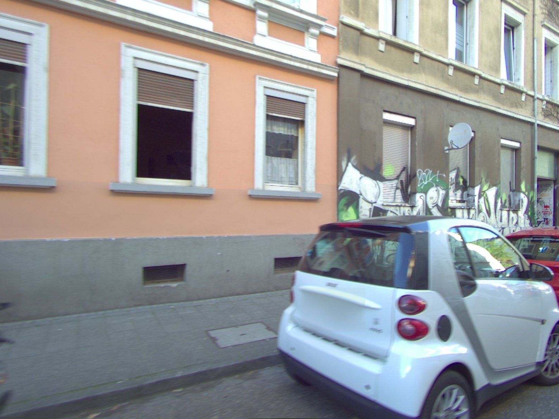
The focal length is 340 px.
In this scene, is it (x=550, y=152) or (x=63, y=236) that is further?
(x=550, y=152)

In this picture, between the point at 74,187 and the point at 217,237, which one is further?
the point at 217,237

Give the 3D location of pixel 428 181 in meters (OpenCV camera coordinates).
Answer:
(3.80, -0.69, 8.63)

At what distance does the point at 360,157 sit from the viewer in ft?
24.6

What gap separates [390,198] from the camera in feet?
27.1

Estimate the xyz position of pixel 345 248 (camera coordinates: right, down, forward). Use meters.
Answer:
(0.56, 0.32, 2.90)

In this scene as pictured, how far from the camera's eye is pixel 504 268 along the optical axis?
3082 mm

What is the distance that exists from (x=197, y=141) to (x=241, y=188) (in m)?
1.06

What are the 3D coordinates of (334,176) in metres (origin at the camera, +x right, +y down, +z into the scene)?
(1.15, -0.66, 7.14)

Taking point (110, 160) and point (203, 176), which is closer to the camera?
point (110, 160)

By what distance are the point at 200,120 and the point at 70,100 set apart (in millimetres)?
1816

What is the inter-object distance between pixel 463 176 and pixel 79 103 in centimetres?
936

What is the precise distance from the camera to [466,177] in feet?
31.8

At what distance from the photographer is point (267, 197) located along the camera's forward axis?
21.0 feet

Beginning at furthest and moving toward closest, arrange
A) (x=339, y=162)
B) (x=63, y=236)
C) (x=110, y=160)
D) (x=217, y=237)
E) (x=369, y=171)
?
(x=369, y=171)
(x=339, y=162)
(x=217, y=237)
(x=110, y=160)
(x=63, y=236)

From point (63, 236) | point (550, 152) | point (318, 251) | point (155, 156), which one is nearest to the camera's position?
point (318, 251)

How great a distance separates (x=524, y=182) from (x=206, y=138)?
1061cm

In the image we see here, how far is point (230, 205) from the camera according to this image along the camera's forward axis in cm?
605

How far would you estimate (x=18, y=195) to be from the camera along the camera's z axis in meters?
4.60

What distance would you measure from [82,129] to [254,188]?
273 centimetres

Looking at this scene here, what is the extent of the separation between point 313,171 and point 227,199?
189 cm

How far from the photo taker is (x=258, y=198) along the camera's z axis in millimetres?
6303

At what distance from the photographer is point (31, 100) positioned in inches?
182
